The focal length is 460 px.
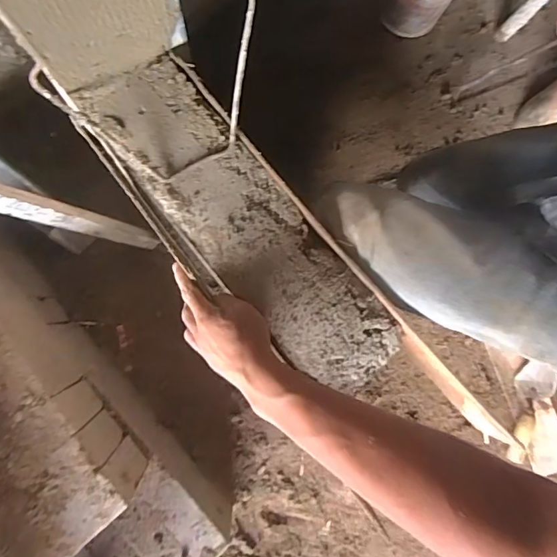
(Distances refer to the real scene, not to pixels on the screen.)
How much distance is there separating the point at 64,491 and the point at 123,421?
220 millimetres

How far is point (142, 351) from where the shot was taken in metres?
1.23

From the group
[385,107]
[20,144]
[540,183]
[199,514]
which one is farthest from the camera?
[385,107]

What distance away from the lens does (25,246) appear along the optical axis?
1.08 metres

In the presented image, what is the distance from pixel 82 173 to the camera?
4.172ft

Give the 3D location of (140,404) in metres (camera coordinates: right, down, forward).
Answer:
(-0.348, 0.306, 1.168)

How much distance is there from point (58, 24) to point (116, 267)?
885 mm

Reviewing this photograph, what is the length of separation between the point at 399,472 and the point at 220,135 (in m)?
0.40

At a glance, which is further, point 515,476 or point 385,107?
point 385,107

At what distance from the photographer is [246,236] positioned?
551mm

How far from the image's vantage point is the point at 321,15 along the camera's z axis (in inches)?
51.37

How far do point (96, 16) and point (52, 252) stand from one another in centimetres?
85.2

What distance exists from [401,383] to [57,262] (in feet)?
3.07

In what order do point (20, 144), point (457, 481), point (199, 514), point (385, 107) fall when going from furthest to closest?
point (385, 107) → point (20, 144) → point (199, 514) → point (457, 481)

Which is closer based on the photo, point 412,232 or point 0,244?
point 412,232

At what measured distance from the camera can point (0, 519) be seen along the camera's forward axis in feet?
2.54

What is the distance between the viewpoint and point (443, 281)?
51.0 centimetres

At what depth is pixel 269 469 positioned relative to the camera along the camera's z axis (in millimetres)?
1219

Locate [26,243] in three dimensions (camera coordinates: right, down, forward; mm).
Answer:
(-629, -89, 1086)

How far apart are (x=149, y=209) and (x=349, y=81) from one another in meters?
0.98

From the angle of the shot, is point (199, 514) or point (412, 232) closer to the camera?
point (412, 232)

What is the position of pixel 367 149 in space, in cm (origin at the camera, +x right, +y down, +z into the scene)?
(24.8, -37.2, 129.2)

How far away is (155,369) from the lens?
1227 mm
